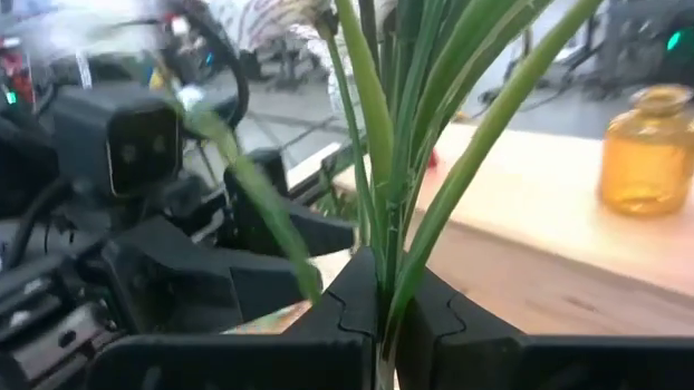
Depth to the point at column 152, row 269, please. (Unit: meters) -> approximately 0.146 meters
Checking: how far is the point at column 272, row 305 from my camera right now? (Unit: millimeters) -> approximately 146 millimeters
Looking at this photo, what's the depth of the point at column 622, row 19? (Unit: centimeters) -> approximately 244.6 centimeters
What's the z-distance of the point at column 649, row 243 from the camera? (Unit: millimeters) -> approximately 281 millimeters
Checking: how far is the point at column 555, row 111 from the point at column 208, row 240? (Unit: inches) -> approximately 112.4 inches
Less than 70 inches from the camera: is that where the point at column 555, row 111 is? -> no
